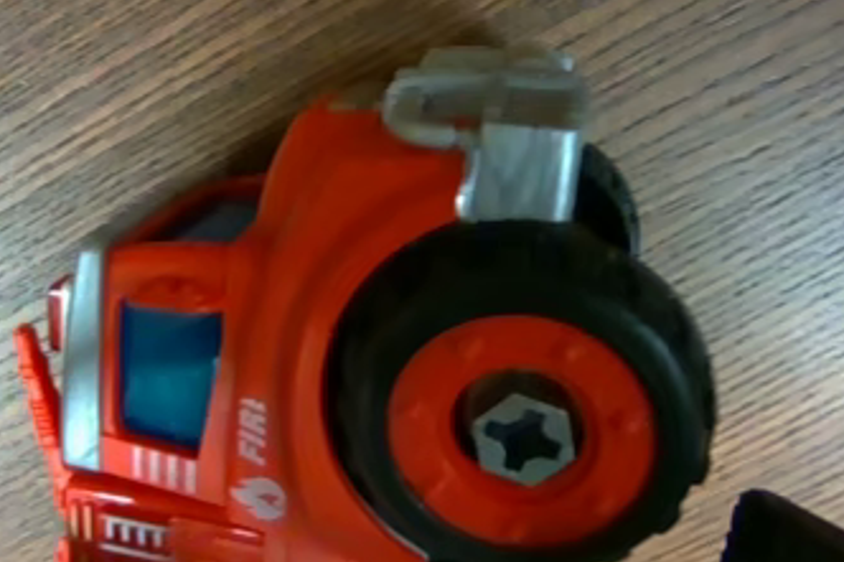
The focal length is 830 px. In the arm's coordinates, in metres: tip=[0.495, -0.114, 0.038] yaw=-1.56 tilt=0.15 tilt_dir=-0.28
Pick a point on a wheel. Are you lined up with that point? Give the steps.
Wheel: at (522, 431)
Where the gripper would land: (333, 521)
Gap right in the picture ≈ 0.016 m
Gap up in the picture ≈ 0.023 m
Picture right, in the arm's axes = (cos(yaw), sin(yaw)) = (cos(-1.56), sin(-1.56)) = (0.011, -1.000)
Picture up, in the arm's axes = (-sin(yaw), cos(yaw)) = (1.000, 0.011)
Move = gap right × picture right + gap up × picture up = 0.016 × (0.011, -1.000) + 0.023 × (1.000, 0.011) = (0.023, -0.016) m
New position = tip + move = (0.495, -0.114) + (0.023, -0.016) = (0.518, -0.130) m
Distance to move = √(0.023² + (-0.016)²) = 0.028 m
Lined up (within 0.02 m)? 0.028 ≥ 0.02, so no
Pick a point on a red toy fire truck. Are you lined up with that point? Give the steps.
Red toy fire truck: at (347, 397)
Where the gripper would land: (333, 521)
Gap right in the picture ≈ 0.001 m
Gap up in the picture ≈ 0.023 m
Picture right, in the arm's axes = (cos(yaw), sin(yaw)) = (cos(-1.56), sin(-1.56)) = (0.011, -1.000)
Picture up, in the arm's axes = (-sin(yaw), cos(yaw)) = (1.000, 0.011)
Move = gap right × picture right + gap up × picture up = 0.001 × (0.011, -1.000) + 0.023 × (1.000, 0.011) = (0.023, -0.001) m
New position = tip + move = (0.495, -0.114) + (0.023, -0.001) = (0.518, -0.115) m
Distance to move = √(0.023² + (-0.001)²) = 0.023 m
Lined up (within 0.02 m)? 0.023 ≥ 0.02, so no
